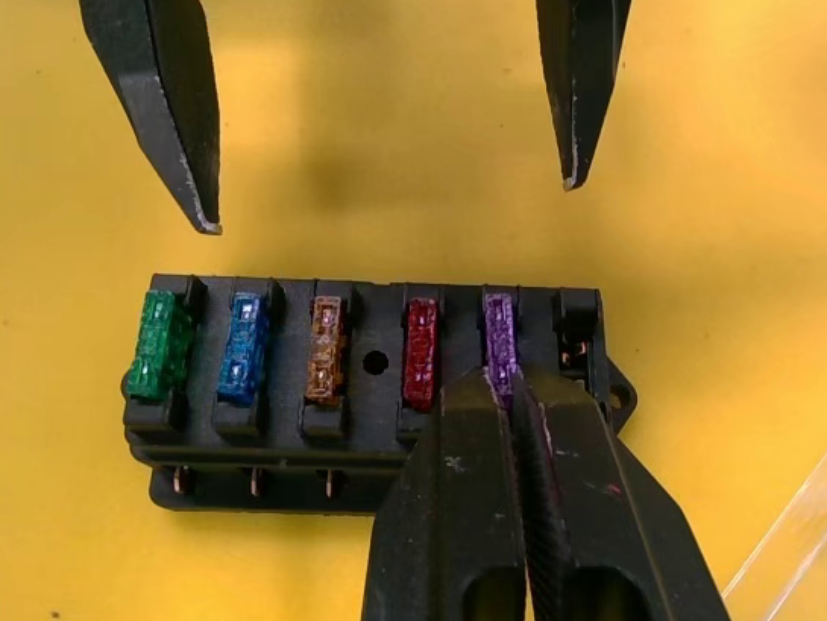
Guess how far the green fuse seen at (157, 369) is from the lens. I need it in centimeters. 10.2 centimeters.
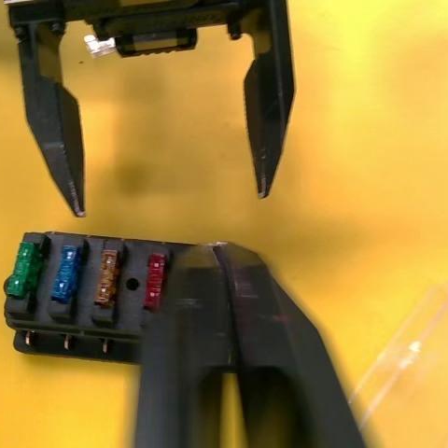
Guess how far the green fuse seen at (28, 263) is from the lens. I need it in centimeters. 12.8 centimeters.
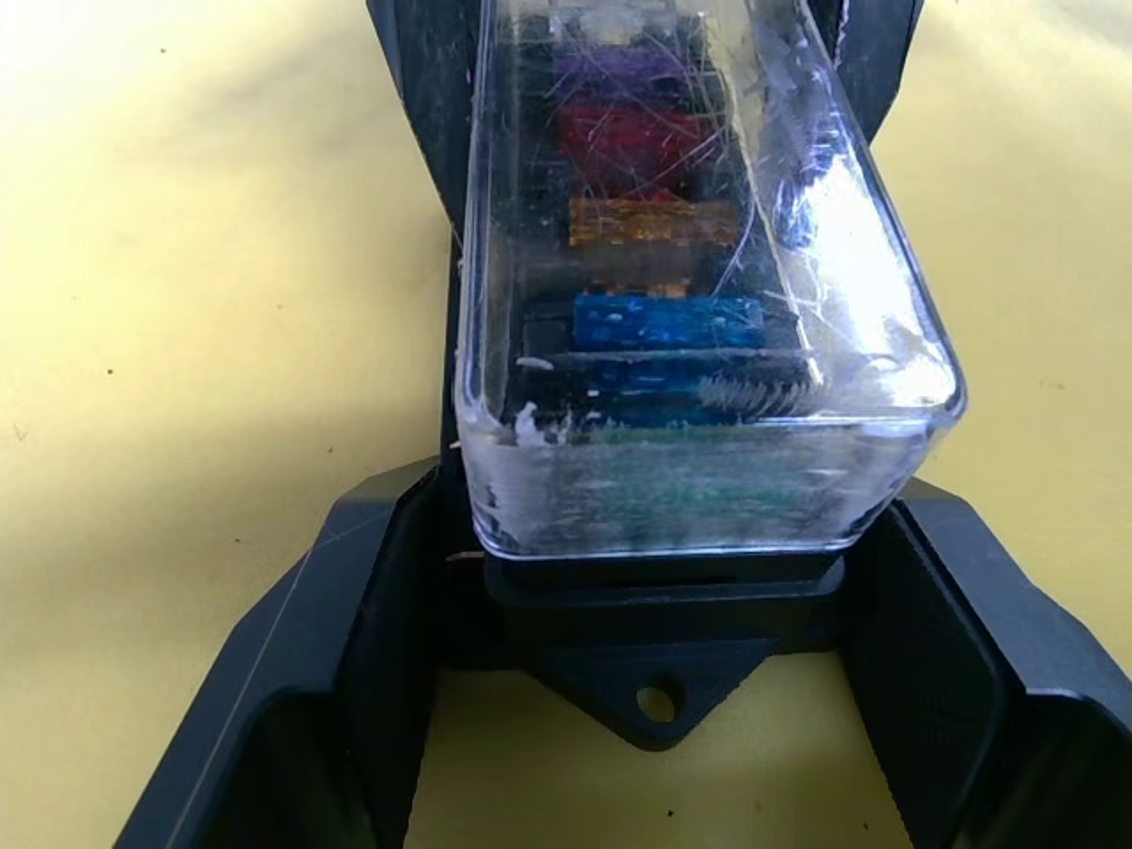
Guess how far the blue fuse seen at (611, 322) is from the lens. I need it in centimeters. 6.3 centimeters.
